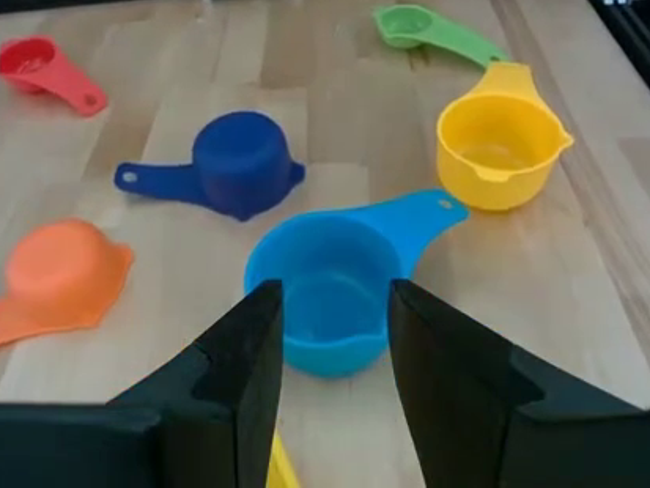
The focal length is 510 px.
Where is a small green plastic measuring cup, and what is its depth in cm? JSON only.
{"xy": [413, 25], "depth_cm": 48.4}
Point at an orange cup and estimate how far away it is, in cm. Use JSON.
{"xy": [66, 268], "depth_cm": 31.7}
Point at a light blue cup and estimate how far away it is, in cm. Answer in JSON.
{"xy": [336, 252], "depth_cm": 31.0}
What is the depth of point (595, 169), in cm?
36.6
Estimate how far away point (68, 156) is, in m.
0.448
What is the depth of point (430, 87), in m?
0.450
